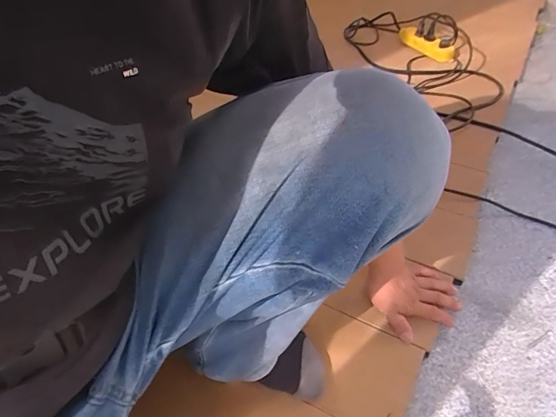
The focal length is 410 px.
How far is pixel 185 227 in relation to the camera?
1.061ft

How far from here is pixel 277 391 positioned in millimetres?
562

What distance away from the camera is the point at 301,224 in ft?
0.927

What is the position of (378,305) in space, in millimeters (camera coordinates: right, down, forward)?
(154, 148, 617)

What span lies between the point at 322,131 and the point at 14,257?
188mm

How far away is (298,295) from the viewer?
343mm

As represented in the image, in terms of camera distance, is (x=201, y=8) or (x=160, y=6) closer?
(x=160, y=6)

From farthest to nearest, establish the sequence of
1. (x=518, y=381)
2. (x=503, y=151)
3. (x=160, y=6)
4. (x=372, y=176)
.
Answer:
(x=503, y=151)
(x=518, y=381)
(x=372, y=176)
(x=160, y=6)

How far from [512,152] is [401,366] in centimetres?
64.3

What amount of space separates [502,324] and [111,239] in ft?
2.085

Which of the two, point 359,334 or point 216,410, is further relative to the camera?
point 359,334

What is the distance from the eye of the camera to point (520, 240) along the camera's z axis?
78.8 cm

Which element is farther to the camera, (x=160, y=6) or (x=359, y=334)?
(x=359, y=334)

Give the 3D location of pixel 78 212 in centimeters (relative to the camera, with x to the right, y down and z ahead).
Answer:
(-11.9, 0.3, 24.5)

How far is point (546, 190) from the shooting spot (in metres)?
0.882

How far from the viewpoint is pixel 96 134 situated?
0.209m

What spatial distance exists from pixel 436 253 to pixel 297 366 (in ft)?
1.111

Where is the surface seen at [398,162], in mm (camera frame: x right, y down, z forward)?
(76, -29, 254)

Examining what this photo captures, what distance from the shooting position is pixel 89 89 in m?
0.191

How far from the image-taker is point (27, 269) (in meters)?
0.214

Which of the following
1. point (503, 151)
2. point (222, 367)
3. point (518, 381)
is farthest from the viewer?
point (503, 151)

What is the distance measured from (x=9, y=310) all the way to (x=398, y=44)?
142.2 cm

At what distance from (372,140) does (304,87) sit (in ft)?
0.243
